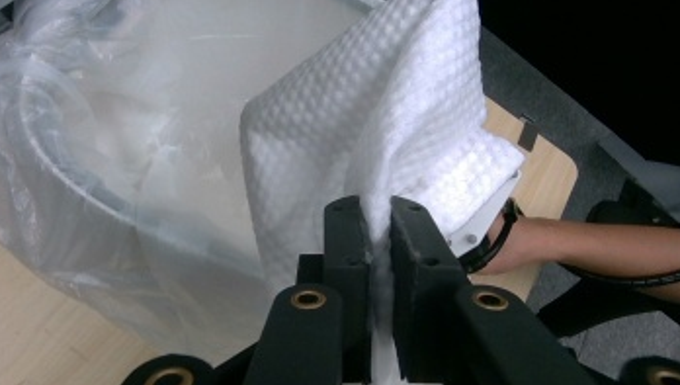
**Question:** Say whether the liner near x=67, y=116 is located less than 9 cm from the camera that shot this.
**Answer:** No

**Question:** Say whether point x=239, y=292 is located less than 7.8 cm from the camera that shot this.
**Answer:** No

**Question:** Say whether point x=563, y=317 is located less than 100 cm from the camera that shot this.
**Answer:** Yes

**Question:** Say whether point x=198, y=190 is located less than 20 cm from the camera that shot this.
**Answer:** No

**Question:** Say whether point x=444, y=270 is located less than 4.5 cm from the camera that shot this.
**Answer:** No

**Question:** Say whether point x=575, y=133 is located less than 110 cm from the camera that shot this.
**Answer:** No

